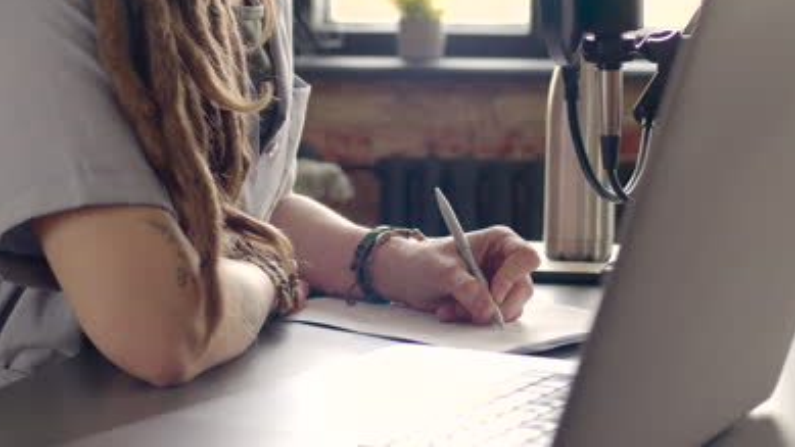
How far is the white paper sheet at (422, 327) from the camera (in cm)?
98.7
